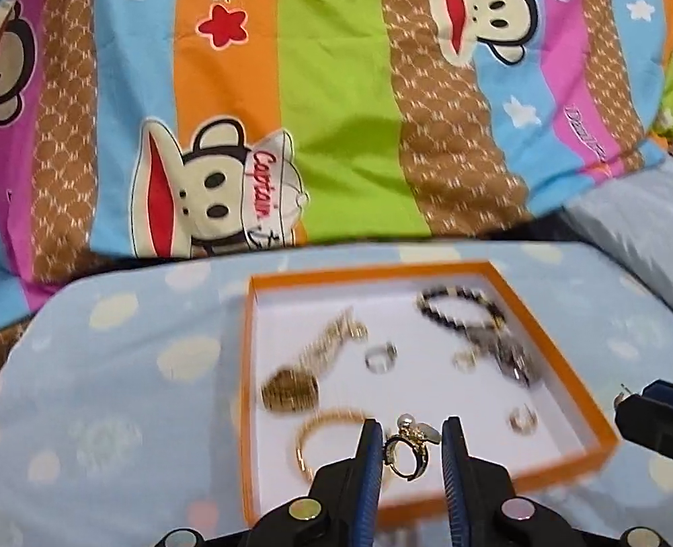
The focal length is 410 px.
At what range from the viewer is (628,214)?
1.441ft

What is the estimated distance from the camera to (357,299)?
0.35 metres

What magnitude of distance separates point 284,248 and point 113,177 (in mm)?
235

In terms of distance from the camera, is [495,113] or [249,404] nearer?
[249,404]

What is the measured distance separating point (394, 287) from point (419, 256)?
0.07 m

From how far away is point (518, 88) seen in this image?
0.56 metres

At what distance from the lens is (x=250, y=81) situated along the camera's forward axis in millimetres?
464

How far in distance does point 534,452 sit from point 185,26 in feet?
1.84

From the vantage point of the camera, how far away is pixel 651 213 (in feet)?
1.48

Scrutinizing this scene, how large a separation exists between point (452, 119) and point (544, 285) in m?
0.27

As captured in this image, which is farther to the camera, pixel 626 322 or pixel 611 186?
pixel 611 186

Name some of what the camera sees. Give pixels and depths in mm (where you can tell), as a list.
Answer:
- pearl [406,455]
- chain [323,346]
- striped cartoon-monkey blanket [343,87]: 487 mm
- orange-rimmed white tray [584,417]: 212 mm

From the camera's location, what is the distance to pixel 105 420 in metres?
0.24

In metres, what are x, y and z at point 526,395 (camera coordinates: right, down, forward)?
(0.129, 0.083, 0.253)

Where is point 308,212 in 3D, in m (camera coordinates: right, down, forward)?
(-0.034, -0.074, 0.496)

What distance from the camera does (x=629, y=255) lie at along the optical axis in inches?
15.14

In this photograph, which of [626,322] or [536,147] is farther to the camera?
[536,147]

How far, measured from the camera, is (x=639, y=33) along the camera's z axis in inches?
22.83
